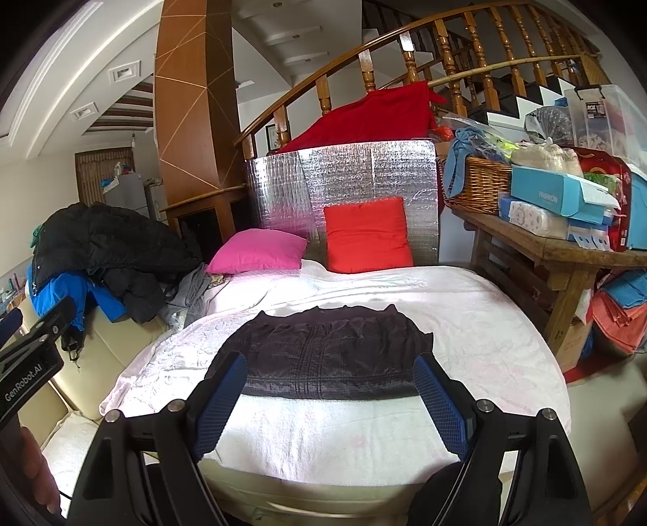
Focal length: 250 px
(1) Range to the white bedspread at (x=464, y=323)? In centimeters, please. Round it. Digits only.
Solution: 62
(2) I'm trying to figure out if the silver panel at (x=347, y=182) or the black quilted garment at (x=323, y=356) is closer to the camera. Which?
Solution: black quilted garment
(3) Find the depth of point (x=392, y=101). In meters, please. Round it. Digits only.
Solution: 0.96
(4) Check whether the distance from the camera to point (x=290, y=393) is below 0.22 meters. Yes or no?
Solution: No
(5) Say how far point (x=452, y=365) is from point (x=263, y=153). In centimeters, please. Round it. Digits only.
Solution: 138
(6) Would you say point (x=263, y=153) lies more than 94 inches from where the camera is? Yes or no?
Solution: No
